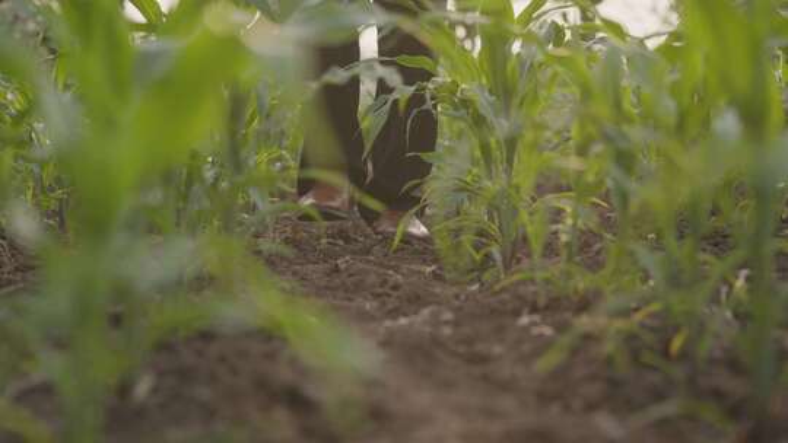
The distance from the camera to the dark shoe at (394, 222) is 3.3 m.
